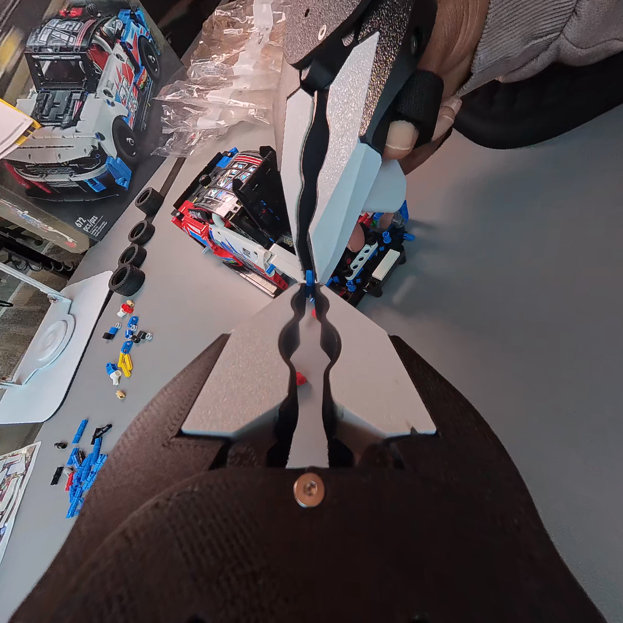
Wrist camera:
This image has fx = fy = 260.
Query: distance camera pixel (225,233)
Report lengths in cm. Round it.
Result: 25cm
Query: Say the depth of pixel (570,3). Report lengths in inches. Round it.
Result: 6in
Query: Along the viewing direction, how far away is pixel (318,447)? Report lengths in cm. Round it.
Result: 18cm
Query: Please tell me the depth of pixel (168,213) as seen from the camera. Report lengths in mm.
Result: 427mm
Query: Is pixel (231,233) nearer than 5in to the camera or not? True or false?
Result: False
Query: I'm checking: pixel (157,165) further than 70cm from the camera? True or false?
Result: False
